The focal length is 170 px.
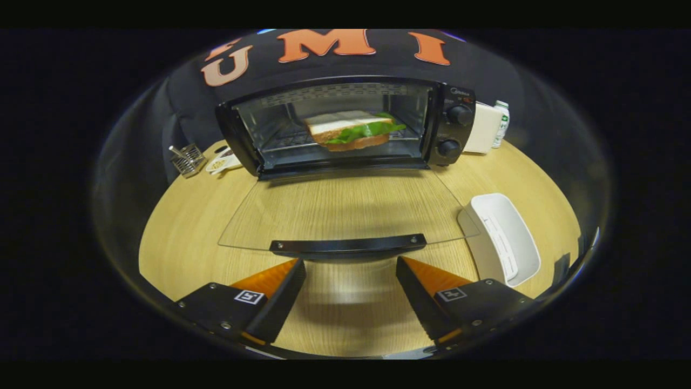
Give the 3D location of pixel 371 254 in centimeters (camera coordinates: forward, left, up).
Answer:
(18.2, -2.3, -7.2)

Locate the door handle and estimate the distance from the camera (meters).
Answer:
(349, 245), 0.174 meters

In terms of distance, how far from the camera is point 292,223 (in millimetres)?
226

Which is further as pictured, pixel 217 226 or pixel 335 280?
pixel 217 226

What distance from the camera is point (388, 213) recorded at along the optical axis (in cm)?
23.3

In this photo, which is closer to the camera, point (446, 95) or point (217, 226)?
point (446, 95)

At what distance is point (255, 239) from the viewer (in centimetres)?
20.8

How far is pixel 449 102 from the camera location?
0.551 feet

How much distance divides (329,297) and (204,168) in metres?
0.570

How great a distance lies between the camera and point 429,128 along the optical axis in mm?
215

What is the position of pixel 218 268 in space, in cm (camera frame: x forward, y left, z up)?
(16.9, 18.5, -11.4)

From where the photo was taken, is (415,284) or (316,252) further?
(316,252)

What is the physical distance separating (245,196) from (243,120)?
15.8 centimetres

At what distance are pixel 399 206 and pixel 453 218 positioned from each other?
0.274 ft

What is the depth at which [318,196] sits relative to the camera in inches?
10.37

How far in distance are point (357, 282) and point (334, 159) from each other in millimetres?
215

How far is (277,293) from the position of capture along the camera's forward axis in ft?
0.275

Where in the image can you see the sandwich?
[351, 131]

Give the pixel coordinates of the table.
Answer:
[184,237]

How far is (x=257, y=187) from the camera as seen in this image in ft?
0.959
